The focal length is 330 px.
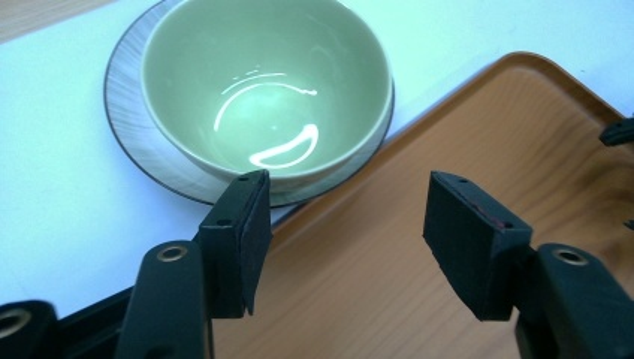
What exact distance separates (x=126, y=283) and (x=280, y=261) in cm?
8.5

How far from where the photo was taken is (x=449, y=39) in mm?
282

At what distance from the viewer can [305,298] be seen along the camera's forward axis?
0.605ft

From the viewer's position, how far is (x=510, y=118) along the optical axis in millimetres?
250

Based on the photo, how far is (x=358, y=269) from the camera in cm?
19.4

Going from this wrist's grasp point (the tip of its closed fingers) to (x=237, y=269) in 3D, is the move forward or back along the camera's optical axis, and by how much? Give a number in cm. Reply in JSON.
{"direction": "back", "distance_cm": 4.0}

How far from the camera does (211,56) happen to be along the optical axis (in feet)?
0.648

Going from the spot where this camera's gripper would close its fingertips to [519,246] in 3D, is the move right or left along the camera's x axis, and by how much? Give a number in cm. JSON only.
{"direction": "right", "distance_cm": 3.5}

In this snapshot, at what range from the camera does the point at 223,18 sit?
0.188 m

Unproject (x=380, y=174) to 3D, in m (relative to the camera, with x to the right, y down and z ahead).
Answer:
(0.043, -0.004, 0.220)

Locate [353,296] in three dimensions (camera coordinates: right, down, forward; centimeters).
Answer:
(2.1, 6.8, 18.8)

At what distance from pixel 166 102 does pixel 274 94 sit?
78 mm

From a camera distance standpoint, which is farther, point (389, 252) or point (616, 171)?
point (616, 171)

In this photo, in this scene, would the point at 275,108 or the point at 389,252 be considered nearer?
the point at 389,252

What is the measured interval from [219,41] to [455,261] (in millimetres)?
180

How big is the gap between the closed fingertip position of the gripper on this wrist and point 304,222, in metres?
0.089

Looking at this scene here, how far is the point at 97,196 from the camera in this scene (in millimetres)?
195

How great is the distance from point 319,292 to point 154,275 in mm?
138

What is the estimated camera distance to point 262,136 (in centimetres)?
21.7

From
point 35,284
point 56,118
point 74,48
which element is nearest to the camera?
point 35,284

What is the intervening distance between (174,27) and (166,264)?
150mm

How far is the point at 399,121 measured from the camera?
0.787ft

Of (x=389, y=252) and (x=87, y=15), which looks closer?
(x=389, y=252)

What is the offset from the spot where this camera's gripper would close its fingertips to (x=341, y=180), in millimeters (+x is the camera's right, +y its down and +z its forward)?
(4, -7, 73)

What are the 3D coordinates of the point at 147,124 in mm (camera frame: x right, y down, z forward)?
(-107, -35, 204)

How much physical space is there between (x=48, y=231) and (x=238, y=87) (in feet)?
0.468

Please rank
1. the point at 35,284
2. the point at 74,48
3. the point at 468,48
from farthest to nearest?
1. the point at 468,48
2. the point at 74,48
3. the point at 35,284
